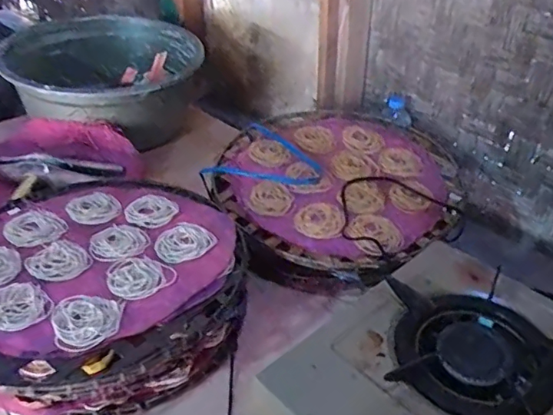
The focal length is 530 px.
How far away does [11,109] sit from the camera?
5.787 feet

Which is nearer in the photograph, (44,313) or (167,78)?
(44,313)

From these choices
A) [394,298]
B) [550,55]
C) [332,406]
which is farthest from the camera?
[550,55]

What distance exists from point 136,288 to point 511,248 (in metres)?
0.734

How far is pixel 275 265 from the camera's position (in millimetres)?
776

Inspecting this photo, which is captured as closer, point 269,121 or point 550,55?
point 550,55

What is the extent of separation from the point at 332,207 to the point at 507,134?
0.404 meters

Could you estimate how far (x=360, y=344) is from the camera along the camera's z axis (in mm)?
592

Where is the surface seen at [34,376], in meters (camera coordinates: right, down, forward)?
(-0.265, 0.185, 0.587)

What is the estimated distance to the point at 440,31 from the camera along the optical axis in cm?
99.7

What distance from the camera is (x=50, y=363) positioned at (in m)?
0.583

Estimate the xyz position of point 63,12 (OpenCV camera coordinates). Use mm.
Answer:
(-483, -442, 1212)

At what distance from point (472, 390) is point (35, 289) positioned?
0.520 meters

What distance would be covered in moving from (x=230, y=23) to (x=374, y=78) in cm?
49.6

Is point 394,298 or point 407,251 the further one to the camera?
point 407,251

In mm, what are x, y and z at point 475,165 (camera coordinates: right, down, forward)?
(398, -84, 1071)

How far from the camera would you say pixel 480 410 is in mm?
525

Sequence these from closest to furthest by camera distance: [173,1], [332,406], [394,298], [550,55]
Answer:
[332,406], [394,298], [550,55], [173,1]

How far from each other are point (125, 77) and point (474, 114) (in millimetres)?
678

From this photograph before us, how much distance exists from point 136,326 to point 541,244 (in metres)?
0.790

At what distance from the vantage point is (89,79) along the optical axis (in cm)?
178.0

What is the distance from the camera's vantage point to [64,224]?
776mm

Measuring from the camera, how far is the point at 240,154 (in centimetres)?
97.4
